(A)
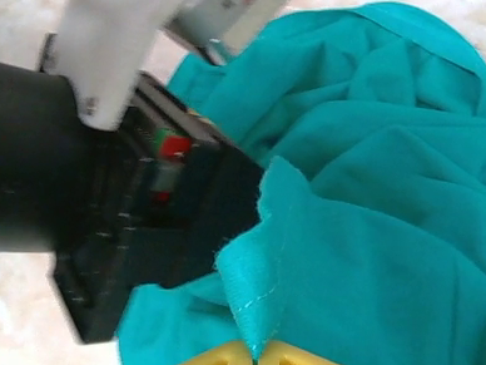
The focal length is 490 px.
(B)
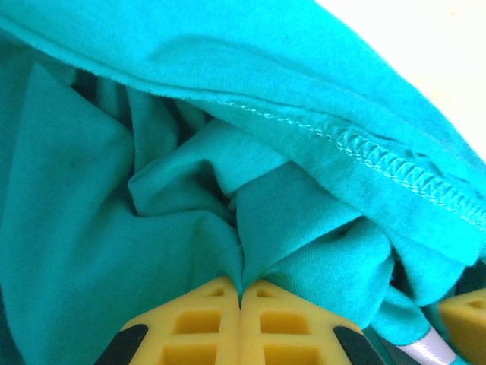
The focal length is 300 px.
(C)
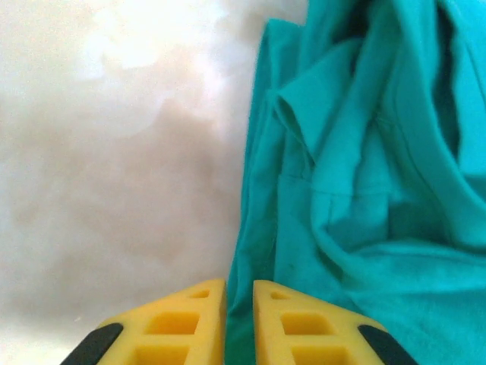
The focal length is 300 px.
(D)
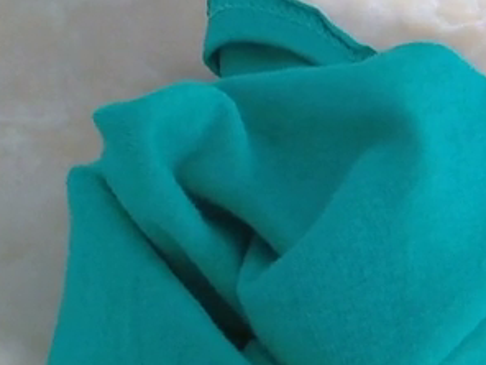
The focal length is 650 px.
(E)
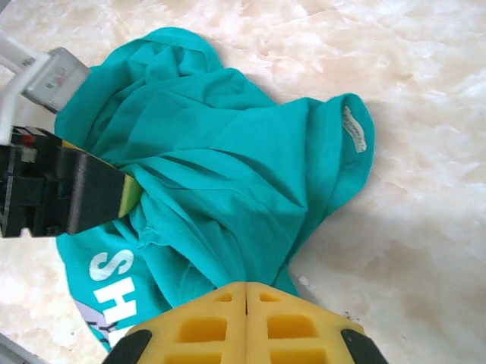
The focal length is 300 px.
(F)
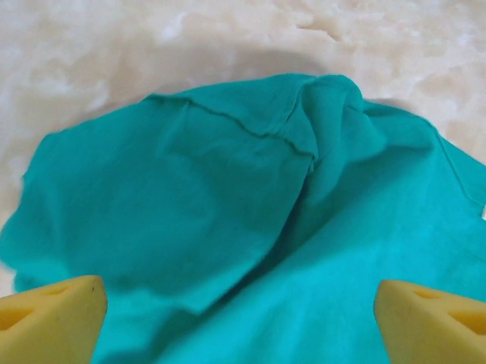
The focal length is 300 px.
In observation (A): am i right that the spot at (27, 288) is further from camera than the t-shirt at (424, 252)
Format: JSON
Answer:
{"value": true}
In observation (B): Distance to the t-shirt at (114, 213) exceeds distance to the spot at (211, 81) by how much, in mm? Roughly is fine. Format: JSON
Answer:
{"value_mm": 31}
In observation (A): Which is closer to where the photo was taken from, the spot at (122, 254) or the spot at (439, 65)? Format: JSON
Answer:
{"value": "spot at (122, 254)"}
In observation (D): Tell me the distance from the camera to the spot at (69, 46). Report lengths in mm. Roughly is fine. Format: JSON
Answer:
{"value_mm": 196}
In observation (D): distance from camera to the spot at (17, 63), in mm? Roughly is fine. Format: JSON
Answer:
{"value_mm": 191}
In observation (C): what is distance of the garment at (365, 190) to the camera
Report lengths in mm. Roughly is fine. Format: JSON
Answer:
{"value_mm": 104}
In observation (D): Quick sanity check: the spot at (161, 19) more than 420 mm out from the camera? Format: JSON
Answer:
{"value": false}
